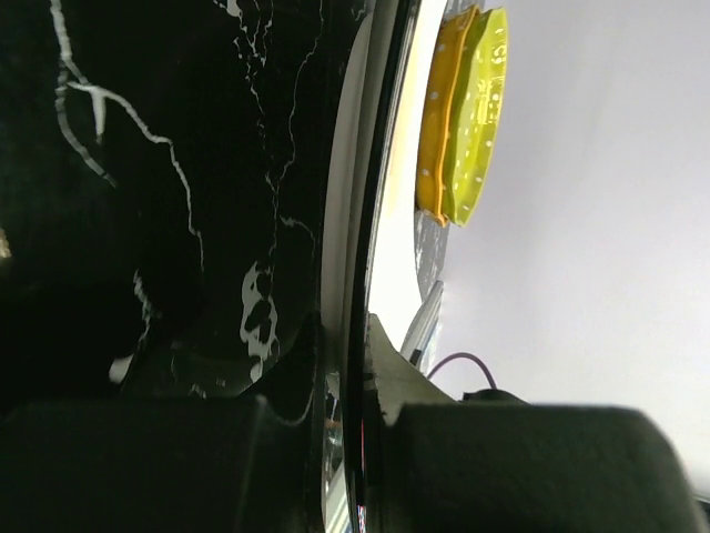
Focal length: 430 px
- farther from camera: pixel [143, 329] than pixel [423, 349]? Reply YES or NO.
- NO
- For the log: distance between pixel [143, 329] and pixel [662, 37]? No need to be exact.
- approximately 70 cm
- Pixel [660, 399]: less than 30 cm from camera? Reply YES or NO.
- NO
- How far away does pixel [155, 361] sit from the point where this was shot? No need to be exact.
- approximately 11 cm
